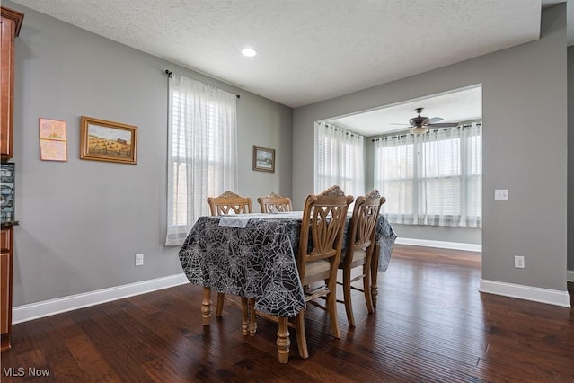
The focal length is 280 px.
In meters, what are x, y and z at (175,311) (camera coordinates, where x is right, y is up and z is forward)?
(-1.00, -1.08, 2.57)

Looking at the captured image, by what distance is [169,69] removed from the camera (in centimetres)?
343

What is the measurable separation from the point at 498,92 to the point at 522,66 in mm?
308

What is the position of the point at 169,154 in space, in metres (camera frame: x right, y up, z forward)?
(-1.40, 0.44, 3.39)

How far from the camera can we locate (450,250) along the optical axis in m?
5.74

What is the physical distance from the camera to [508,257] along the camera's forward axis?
3.03 metres

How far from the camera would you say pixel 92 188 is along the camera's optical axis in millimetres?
2801

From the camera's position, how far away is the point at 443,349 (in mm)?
1887

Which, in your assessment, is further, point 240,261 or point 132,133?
point 132,133

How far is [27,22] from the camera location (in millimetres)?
2457

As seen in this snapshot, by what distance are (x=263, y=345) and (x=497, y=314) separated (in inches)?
81.1

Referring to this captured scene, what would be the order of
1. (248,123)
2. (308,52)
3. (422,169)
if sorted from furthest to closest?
(422,169) → (248,123) → (308,52)

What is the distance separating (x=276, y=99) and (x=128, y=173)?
265 centimetres

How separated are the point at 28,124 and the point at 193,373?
8.09ft

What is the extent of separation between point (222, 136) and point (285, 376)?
3.08 meters

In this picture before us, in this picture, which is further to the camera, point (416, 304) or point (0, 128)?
point (416, 304)

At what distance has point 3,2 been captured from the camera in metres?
2.36

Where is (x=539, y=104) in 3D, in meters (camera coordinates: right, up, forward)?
(2.57, 0.88, 2.90)

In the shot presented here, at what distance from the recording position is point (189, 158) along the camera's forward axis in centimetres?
356

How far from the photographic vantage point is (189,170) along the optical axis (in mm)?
3556

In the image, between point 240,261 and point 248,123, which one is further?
point 248,123

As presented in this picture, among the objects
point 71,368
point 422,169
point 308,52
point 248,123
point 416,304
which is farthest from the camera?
point 422,169

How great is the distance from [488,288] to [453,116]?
359 centimetres
